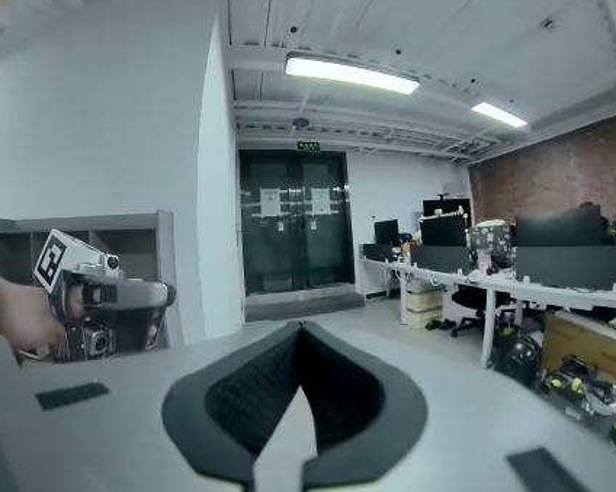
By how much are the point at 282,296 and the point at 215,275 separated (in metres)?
2.629

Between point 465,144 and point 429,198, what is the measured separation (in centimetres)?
139.2

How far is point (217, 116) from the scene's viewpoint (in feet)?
3.632

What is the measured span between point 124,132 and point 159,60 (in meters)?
0.401

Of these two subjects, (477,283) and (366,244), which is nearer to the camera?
(477,283)

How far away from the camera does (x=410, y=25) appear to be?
3.956ft

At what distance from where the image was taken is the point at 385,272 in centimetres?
398.5

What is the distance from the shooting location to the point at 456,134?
10.106 ft

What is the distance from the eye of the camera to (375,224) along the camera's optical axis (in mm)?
3422

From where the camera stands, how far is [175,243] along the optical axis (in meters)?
0.741

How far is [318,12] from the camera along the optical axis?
1.126 m

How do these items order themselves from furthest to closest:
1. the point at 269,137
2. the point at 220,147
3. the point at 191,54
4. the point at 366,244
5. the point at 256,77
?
the point at 366,244 → the point at 269,137 → the point at 256,77 → the point at 220,147 → the point at 191,54

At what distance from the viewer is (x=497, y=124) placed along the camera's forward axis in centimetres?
270.3

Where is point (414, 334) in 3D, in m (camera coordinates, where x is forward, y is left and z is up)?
(2.415, -1.247, -1.065)

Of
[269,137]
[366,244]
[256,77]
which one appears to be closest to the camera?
[256,77]

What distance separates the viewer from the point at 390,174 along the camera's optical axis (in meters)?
4.014

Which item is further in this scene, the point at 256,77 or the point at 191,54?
the point at 256,77

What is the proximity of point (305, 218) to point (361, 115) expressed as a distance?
1874 mm

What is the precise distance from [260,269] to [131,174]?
2.984m

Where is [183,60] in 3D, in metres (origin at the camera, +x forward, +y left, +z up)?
(0.707, 0.578, 0.842)

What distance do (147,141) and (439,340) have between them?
2.955 m

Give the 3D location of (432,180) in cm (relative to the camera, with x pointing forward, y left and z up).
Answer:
(425.4, -270.3, 134.9)
